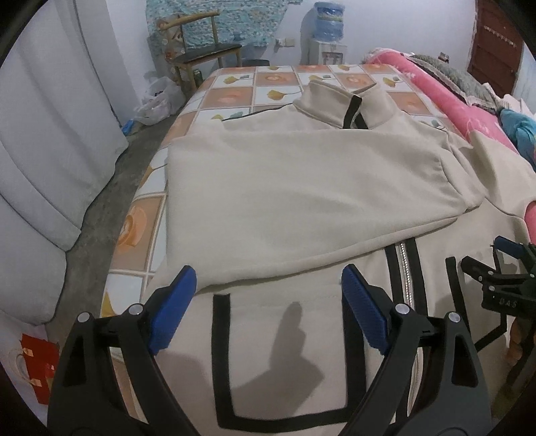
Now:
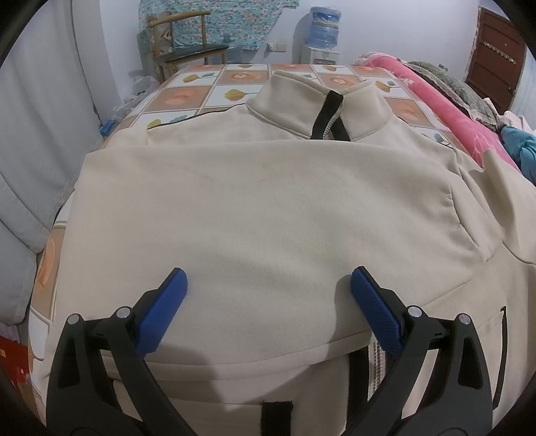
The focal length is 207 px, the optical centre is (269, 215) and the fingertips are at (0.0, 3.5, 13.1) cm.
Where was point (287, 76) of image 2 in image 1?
[322, 84]
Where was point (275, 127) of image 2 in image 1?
[318, 120]
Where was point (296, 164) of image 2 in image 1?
[339, 144]
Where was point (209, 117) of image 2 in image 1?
[270, 113]
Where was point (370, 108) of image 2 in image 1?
[380, 105]
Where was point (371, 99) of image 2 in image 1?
[381, 98]
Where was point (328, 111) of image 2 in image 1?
[352, 109]
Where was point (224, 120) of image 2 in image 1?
[281, 115]
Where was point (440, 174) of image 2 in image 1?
[431, 150]
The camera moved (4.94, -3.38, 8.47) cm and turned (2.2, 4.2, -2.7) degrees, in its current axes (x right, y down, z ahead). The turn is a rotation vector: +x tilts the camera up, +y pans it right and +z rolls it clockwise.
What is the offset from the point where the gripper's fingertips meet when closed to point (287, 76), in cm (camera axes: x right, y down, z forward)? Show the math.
Same point in image 1: (322, 84)
Lens distortion: too large to triangulate
Depth by eye ≈ 18.3 cm
Right of the camera ≈ 1.9 cm
Down from the camera ≈ -14.8 cm
From the fingertips = (right, down, depth) - fingertips = (1.9, -14.8, 18.3) - (0.0, 3.5, 13.1) = (1.9, -18.3, 5.2) cm
Between the fingers? no
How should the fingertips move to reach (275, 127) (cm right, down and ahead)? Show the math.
Same point in image 1: (318, 120)
Lens distortion: too large to triangulate
Depth by eye ≈ 18.6 cm
Right of the camera ≈ 0.6 cm
Down from the camera ≈ -8.5 cm
From the fingertips = (right, down, depth) - fingertips = (0.6, -8.5, 18.6) - (0.0, 3.5, 13.1) = (0.6, -12.0, 5.5) cm
Between the fingers? no
